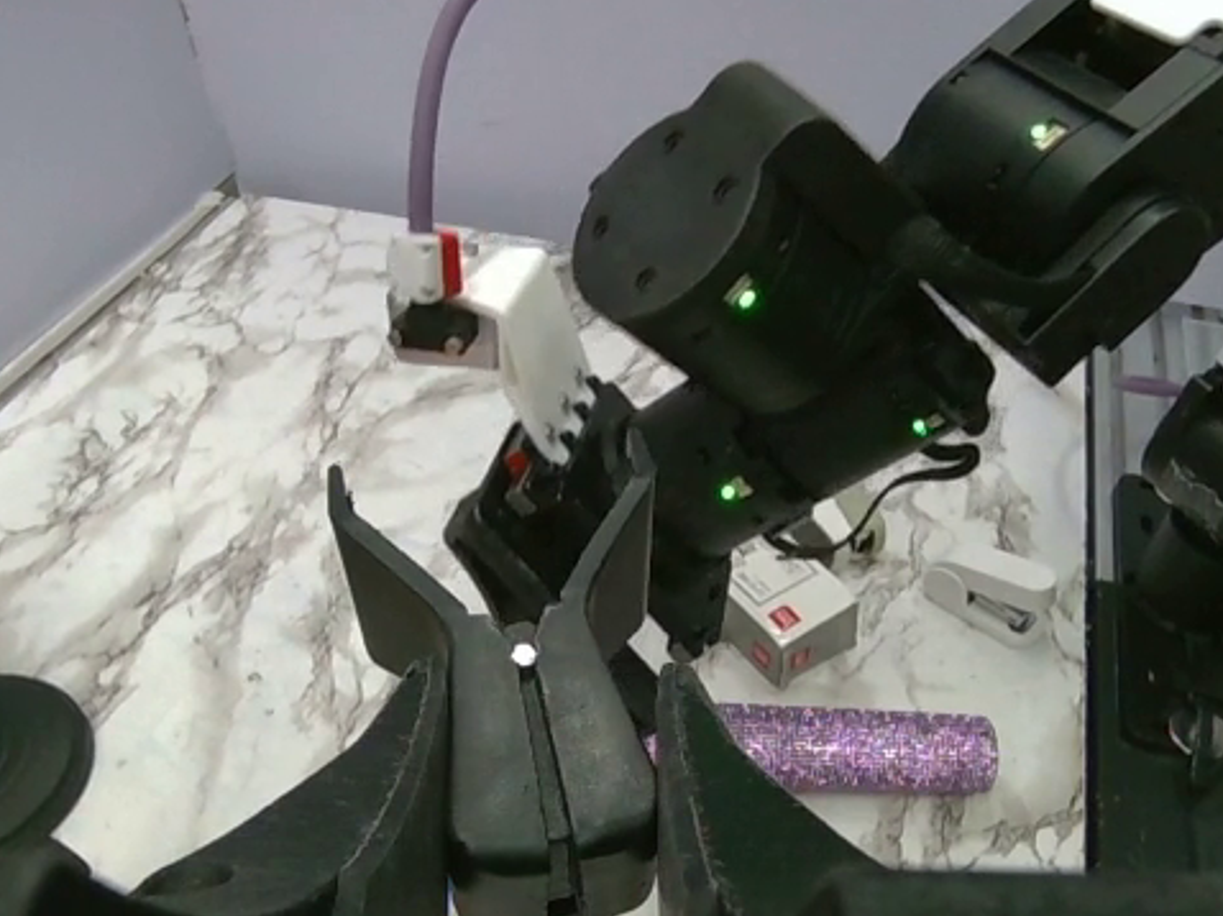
Figure out the length of the clip near (996,589). Use centimetres. No need to be exact. Answer in JSON.

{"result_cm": 7}

5.6cm of clearance, enough for the clip near (996,589)? Answer in JSON.

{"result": true}

how far away is the clip near (996,589) from the camera in this shot
Use centimetres. No need to be exact. Answer in JSON.

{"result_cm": 52}

